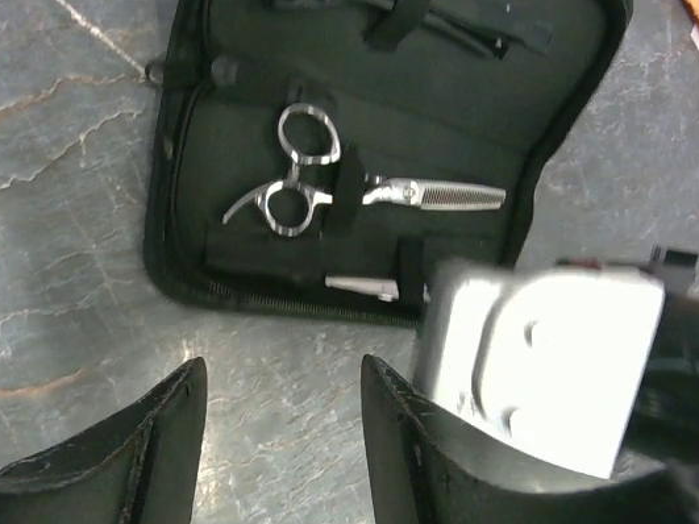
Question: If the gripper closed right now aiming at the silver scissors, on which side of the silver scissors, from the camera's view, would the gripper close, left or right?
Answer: Left.

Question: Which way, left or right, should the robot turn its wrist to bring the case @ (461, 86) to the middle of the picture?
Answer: Right.

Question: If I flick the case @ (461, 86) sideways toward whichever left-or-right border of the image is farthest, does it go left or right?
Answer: Left.

